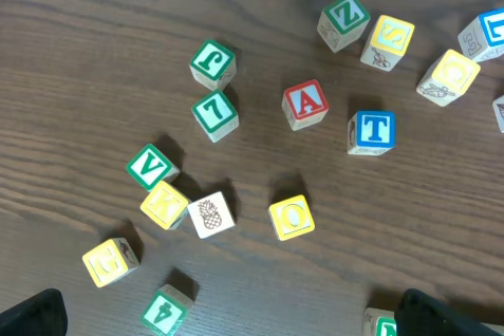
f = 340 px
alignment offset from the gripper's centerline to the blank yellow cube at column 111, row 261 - 9 cm left, 10 cm down
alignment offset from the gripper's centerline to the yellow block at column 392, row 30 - 14 cm right, 7 cm up
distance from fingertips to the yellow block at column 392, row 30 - 29 cm
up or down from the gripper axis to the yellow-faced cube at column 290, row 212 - down
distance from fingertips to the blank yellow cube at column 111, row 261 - 21 cm
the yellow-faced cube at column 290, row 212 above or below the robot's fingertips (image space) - above
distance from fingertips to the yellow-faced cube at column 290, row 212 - 19 cm
